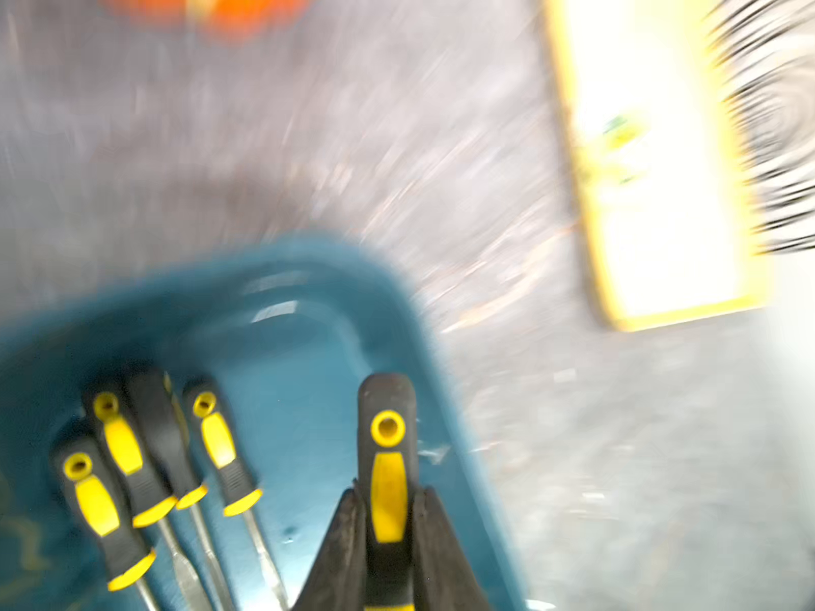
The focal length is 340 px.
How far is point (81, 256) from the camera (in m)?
0.163
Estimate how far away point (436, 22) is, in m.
0.276
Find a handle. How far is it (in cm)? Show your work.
Location: (90, 487)
Edge pixels: (68, 440), (136, 580)
Size in pixels = sqrt((136 - 68)^2 + (580 - 440)^2) = 156 px
Actual size: about 6.2 cm
Depth = focal length * actual size / size in pixels = 340 * 6.2 / 156 = 13.5 cm
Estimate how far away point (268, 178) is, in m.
0.204
